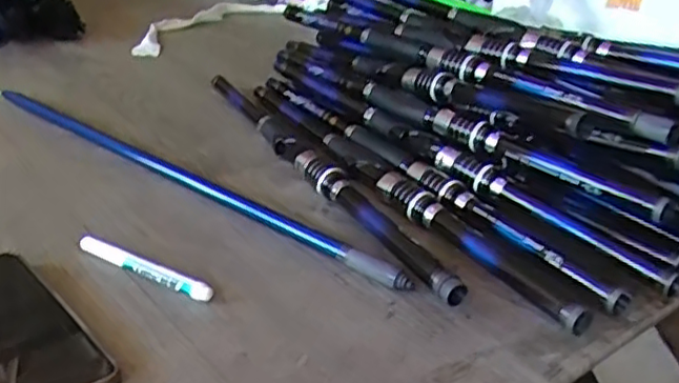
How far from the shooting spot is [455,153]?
615 mm

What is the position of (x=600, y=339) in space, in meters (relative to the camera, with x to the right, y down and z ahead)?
(0.173, 0.098, 0.452)

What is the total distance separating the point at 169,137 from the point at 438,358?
41.1 cm

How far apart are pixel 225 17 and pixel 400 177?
708 mm

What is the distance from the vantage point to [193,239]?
532mm

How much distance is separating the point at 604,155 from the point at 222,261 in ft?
1.08

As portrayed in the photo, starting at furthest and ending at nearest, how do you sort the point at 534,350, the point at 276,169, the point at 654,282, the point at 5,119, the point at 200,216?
the point at 5,119 > the point at 276,169 > the point at 200,216 > the point at 654,282 > the point at 534,350

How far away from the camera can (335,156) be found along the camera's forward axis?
0.67 meters

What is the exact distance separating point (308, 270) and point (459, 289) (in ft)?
0.38

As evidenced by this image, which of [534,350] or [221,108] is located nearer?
[534,350]

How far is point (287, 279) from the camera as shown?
49.0 centimetres

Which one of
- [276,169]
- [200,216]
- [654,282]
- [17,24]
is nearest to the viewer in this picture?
[654,282]

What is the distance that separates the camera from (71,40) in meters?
1.05

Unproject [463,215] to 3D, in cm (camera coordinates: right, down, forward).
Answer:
(10.0, 1.9, 55.4)

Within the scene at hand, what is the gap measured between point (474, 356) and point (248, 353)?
0.459 feet

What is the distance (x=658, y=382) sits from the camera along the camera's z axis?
0.97m

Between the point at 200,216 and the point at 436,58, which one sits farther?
the point at 436,58

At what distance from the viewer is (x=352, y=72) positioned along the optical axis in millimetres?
816

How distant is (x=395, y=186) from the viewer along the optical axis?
596 millimetres

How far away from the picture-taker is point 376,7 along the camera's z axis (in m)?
0.87

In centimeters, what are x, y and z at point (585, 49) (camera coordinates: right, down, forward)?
(24.6, -14.1, 68.0)

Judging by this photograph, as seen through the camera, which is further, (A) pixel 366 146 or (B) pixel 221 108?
(B) pixel 221 108

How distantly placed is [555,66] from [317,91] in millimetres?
264
